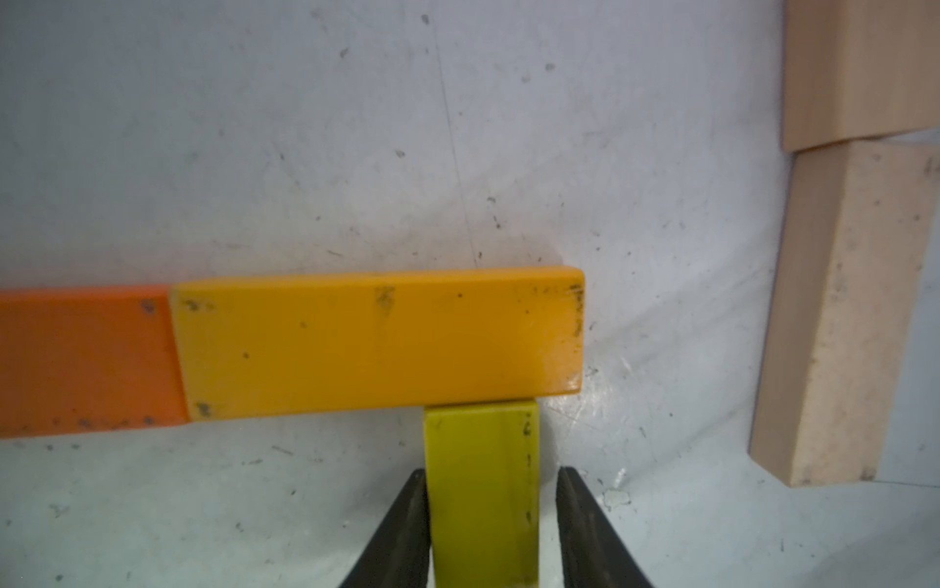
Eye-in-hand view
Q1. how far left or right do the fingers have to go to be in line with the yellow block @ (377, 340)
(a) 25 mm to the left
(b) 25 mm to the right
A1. (a) 25 mm to the left

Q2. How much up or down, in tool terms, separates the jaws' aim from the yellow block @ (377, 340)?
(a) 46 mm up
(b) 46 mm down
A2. (a) 46 mm up

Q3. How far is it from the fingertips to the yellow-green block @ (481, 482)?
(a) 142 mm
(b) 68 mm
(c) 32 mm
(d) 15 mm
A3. (d) 15 mm

